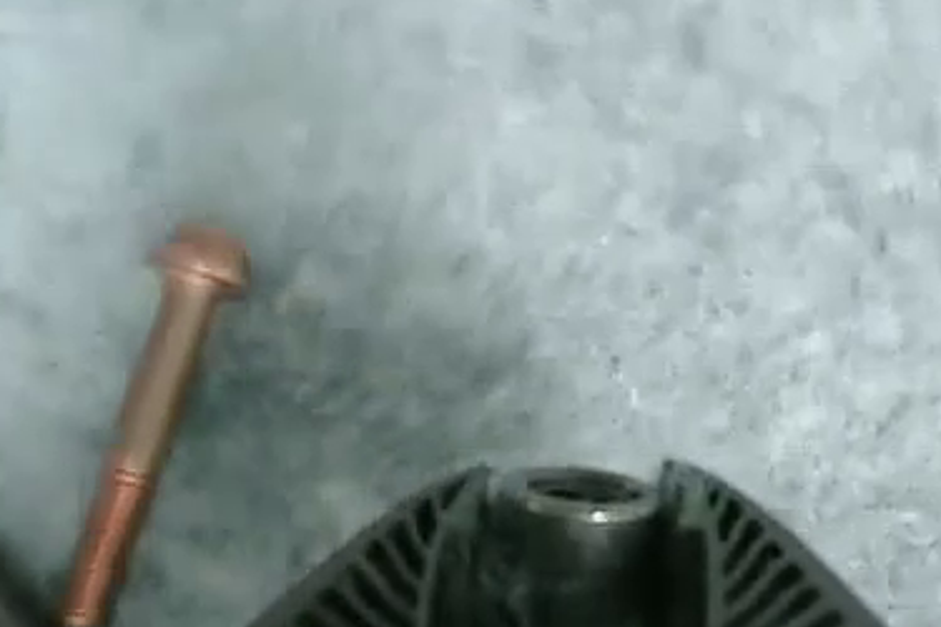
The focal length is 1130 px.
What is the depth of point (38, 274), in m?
0.219
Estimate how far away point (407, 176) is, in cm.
22.1
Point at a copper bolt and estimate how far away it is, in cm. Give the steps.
Position in the image: (202, 264)
Opposite edges: (63, 604), (217, 231)
Size in the image = sqrt((217 - 63)^2 + (604 - 231)^2) = 404 px
True size: about 6.9 cm
Depth = focal length * true size / size in the image = 1130 * 6.9 / 404 = 19.3 cm
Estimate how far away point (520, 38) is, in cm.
23.0
